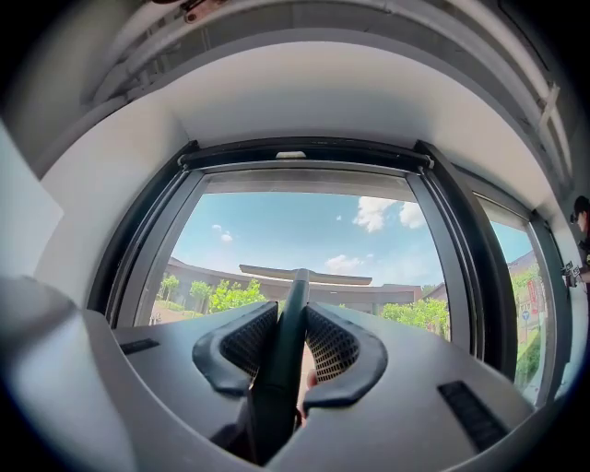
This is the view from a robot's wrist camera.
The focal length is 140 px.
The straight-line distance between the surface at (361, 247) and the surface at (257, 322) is 29.8 cm.
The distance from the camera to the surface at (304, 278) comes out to 14.4 cm.
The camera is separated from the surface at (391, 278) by 26.3 cm.
